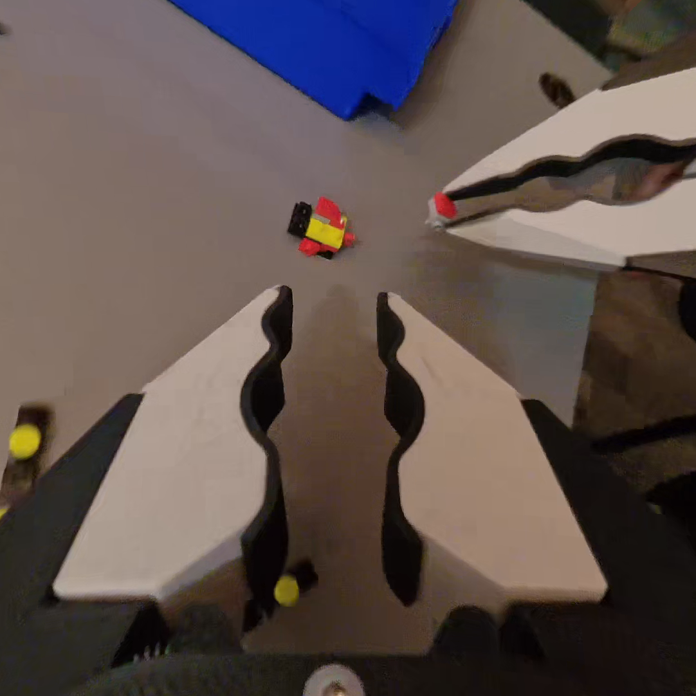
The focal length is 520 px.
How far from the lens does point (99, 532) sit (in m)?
0.070

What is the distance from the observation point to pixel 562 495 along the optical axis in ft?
0.250

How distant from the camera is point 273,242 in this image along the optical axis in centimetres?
23.0

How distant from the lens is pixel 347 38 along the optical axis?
0.234 meters

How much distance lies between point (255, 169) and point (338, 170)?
44 millimetres

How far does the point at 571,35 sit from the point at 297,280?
7.073ft

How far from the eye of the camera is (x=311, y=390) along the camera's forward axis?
21.2 centimetres

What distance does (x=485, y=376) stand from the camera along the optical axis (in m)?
0.100

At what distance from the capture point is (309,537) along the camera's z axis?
190 millimetres

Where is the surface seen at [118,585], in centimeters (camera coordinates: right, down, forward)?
(-2.8, 2.9, 6.4)

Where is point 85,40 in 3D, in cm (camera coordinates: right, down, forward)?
(-11.6, -13.6, 22.8)

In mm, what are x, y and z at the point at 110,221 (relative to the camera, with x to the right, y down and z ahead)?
(-93, -49, 202)

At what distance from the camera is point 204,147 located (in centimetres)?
23.3

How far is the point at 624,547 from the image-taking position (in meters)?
0.069
